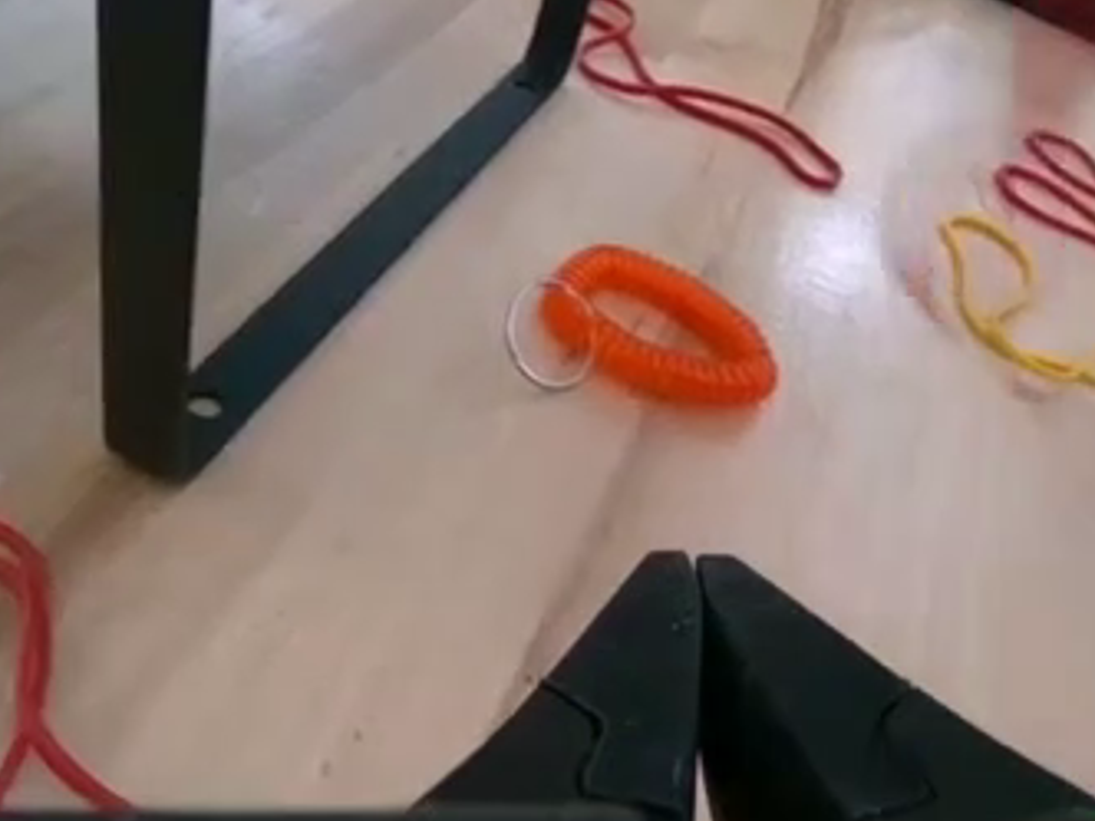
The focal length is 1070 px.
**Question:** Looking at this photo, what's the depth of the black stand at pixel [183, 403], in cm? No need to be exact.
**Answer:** 18 centimetres

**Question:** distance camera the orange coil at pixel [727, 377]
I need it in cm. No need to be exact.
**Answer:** 25 centimetres

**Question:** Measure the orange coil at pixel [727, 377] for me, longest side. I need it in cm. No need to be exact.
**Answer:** 6 centimetres

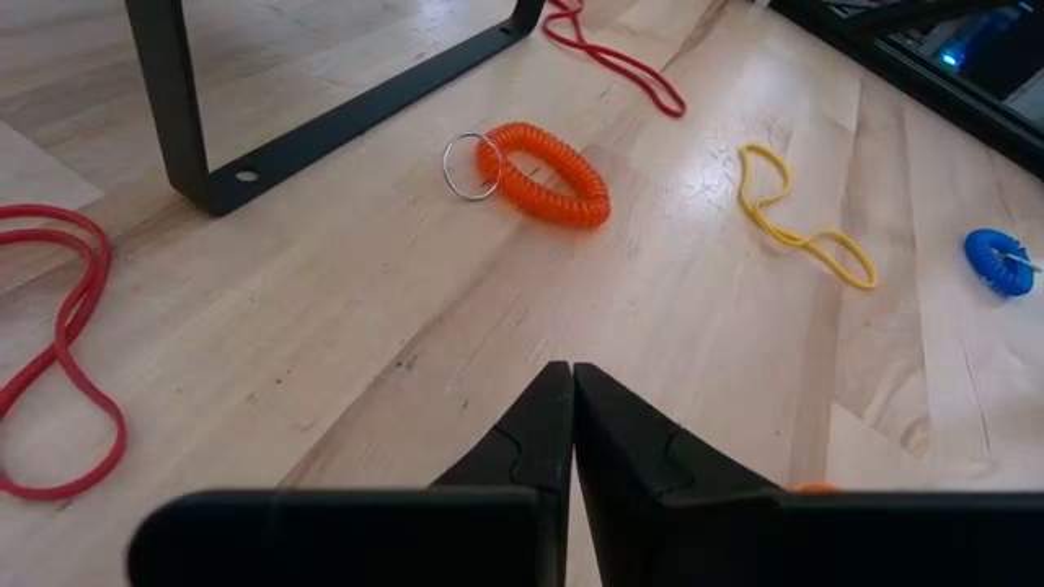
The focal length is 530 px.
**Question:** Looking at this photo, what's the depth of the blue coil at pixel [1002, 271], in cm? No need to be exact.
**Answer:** 31 centimetres

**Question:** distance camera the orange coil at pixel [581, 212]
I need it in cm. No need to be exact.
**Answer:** 21 centimetres

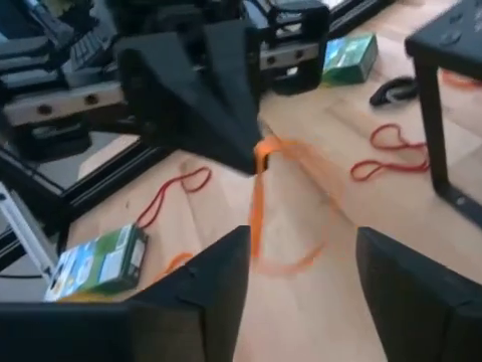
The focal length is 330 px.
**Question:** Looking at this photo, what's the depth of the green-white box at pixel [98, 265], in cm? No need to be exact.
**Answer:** 35 centimetres

